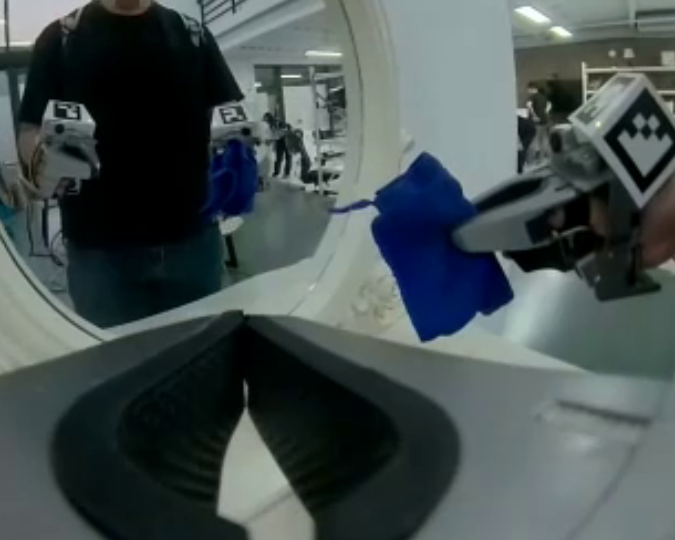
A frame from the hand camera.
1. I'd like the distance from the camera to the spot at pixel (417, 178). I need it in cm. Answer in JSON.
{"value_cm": 27.9}
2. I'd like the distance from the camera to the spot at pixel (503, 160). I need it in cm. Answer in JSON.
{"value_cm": 94.7}
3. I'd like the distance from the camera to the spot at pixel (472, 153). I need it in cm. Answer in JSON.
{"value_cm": 74.9}
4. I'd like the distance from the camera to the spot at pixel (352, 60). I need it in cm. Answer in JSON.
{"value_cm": 40.6}
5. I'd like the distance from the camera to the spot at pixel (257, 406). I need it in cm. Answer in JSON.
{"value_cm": 11.8}
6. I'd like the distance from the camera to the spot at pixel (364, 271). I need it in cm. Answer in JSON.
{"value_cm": 50.3}
